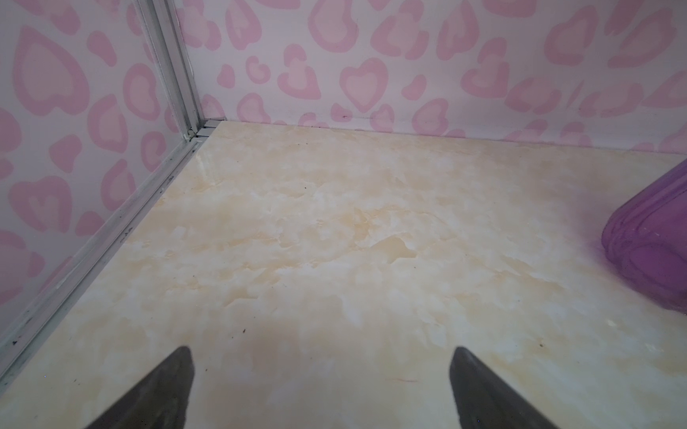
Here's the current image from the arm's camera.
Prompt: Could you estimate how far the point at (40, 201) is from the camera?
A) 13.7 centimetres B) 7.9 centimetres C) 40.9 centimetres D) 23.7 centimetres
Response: D

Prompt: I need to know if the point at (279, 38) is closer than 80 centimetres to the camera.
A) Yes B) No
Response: A

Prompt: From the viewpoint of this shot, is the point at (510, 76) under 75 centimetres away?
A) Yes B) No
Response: A

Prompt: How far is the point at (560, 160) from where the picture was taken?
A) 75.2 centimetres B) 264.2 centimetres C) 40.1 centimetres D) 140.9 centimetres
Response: C

